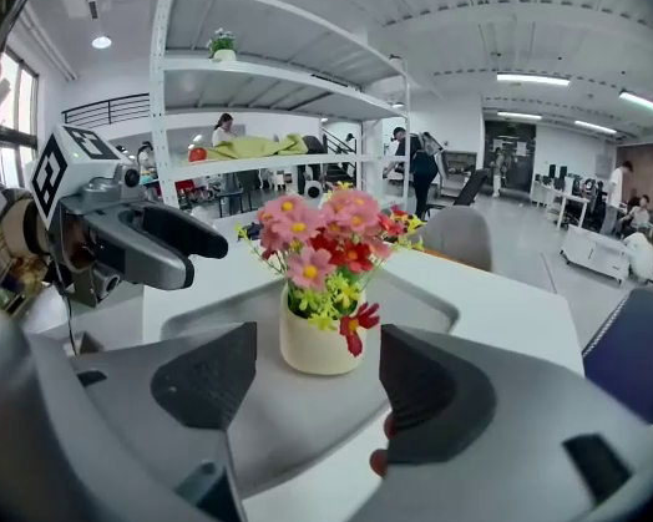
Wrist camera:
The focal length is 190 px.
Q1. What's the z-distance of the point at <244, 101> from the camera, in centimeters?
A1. 92.5

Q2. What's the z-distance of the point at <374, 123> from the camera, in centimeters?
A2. 179.4

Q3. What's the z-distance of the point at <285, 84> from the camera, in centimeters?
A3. 72.1

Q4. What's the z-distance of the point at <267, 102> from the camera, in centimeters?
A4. 102.1

